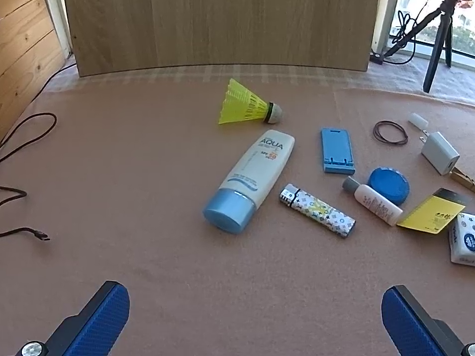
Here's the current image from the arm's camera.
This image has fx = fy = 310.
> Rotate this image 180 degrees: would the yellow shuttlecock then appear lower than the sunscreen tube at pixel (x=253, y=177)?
yes
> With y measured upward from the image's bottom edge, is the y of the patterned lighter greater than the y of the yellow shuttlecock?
no
